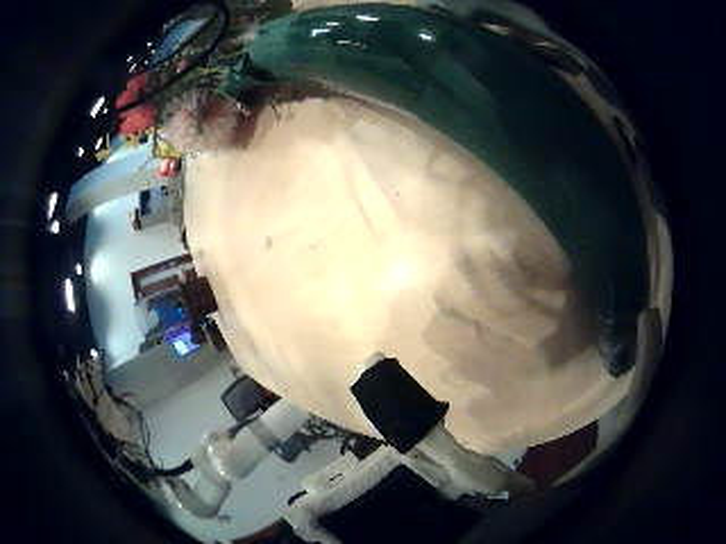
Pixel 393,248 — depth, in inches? 3.1in, roughly.
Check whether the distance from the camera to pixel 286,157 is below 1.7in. No.
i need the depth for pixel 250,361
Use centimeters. The depth is 36.4cm.
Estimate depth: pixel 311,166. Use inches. It's about 3.5in away.
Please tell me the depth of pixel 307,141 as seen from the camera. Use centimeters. Roughly 8.6cm.
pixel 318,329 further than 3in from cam Yes.
